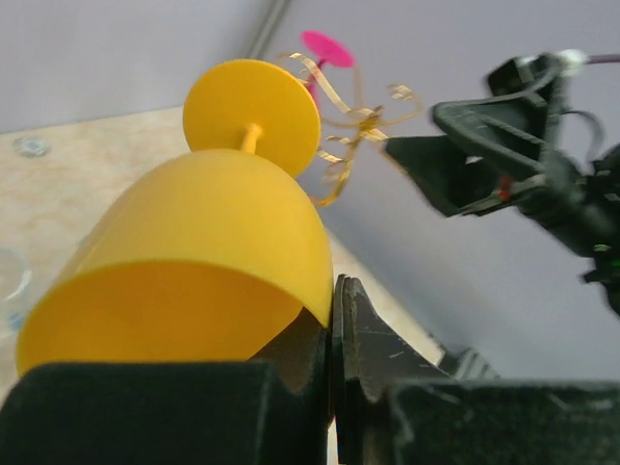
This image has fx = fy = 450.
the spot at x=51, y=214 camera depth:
0.622 metres.
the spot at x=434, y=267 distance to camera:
0.862 metres.
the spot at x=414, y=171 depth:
0.336 metres.
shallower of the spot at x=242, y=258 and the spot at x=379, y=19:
The spot at x=242, y=258.
